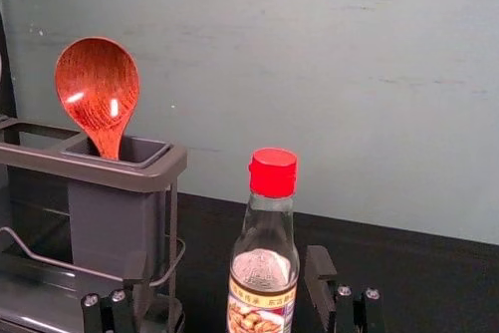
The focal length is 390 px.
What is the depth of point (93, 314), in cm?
12.6
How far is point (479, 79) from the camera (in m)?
0.69
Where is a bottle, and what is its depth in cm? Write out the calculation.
Pixel: (265, 261)
Endpoints: (235, 243), (297, 249)
Size in the image = √((297 − 235)² + (249 − 243)²) = 62 px
Physical size ≈ 4.1 cm
Distance = focal length × physical size ÷ size in the image = 390 × 4.1 ÷ 62 = 25.8 cm
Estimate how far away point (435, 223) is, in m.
0.77
